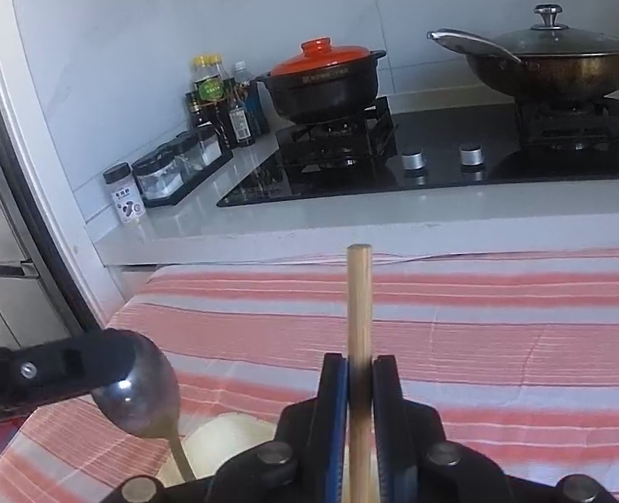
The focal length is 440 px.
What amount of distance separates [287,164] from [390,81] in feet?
1.277

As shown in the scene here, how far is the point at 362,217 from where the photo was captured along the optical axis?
0.576 meters

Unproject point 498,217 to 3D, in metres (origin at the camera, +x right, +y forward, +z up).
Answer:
(0.223, 0.487, 0.041)

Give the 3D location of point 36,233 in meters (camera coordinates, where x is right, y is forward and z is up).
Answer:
(-0.518, 0.717, 0.033)

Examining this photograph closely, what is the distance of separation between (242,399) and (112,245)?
0.483 meters

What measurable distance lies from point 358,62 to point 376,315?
46.6 centimetres

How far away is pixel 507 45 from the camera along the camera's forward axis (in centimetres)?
56.3

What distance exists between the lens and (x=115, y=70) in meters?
0.815

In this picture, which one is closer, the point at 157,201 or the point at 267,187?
the point at 267,187

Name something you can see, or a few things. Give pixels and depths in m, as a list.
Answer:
- metal spoon (140,393): 0.146 m
- chopstick (357,320): 0.122 m

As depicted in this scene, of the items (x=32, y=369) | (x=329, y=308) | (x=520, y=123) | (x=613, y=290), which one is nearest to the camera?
(x=32, y=369)

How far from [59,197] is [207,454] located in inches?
25.62

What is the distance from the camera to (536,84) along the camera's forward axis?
55.4 cm

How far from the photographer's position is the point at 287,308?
53.3 centimetres

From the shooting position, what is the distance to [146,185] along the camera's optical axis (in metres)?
0.810

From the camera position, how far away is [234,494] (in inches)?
2.75

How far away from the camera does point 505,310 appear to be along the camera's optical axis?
0.427m

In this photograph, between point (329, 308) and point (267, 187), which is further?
point (267, 187)
